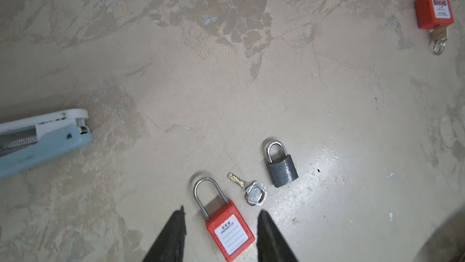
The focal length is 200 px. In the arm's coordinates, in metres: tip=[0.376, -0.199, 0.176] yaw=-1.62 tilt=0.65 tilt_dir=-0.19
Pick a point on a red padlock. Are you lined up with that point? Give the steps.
Red padlock: at (228, 227)
Going straight down, the gripper lands at: (205, 176)
Offset right in the picture ≈ 0.026 m
Offset up in the picture ≈ -0.051 m
Picture right, in the arm's axes = (cos(yaw), sin(yaw)) = (cos(-1.62), sin(-1.62)) = (-0.049, -0.999)
Picture up, in the arm's axes = (-sin(yaw), cos(yaw)) = (0.999, -0.049)
Move = offset right × picture right + offset up × picture up = 0.026 × (-0.049, -0.999) + (-0.051) × (0.999, -0.049) = (-0.052, -0.023) m
New position = tip + move = (0.376, -0.199) + (-0.052, -0.023) = (0.324, -0.222) m
Length of the move = √((-0.052)² + (-0.023)²) = 0.057 m
Lined up (within 0.02 m)? 0.057 ≥ 0.02, so no
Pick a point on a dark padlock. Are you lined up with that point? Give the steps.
Dark padlock: at (282, 170)
Going straight down, the gripper lands at: (205, 176)
Offset right in the picture ≈ 0.095 m
Offset up in the picture ≈ 0.005 m
Picture right, in the arm's axes = (cos(yaw), sin(yaw)) = (cos(-1.62), sin(-1.62)) = (-0.049, -0.999)
Picture up, in the arm's axes = (-sin(yaw), cos(yaw)) = (0.999, -0.049)
Move = offset right × picture right + offset up × picture up = 0.095 × (-0.049, -0.999) + 0.005 × (0.999, -0.049) = (0.000, -0.095) m
New position = tip + move = (0.376, -0.199) + (0.000, -0.095) = (0.376, -0.294) m
Length of the move = √(0.000² + (-0.095)²) = 0.095 m
Lined up (within 0.02 m)? 0.095 ≥ 0.02, so no
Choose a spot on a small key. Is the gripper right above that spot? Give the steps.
Small key: at (439, 34)
Going straight down, the gripper lands at: (205, 176)
Offset right in the picture ≈ 0.357 m
Offset up in the picture ≈ 0.189 m
Picture right, in the arm's axes = (cos(yaw), sin(yaw)) = (cos(-1.62), sin(-1.62)) = (-0.049, -0.999)
Picture up, in the arm's axes = (-sin(yaw), cos(yaw)) = (0.999, -0.049)
Move = offset right × picture right + offset up × picture up = 0.357 × (-0.049, -0.999) + 0.189 × (0.999, -0.049) = (0.171, -0.366) m
New position = tip + move = (0.376, -0.199) + (0.171, -0.366) = (0.547, -0.565) m
Length of the move = √(0.171² + (-0.366)²) = 0.404 m
Lined up (within 0.02 m)? 0.404 ≥ 0.02, so no
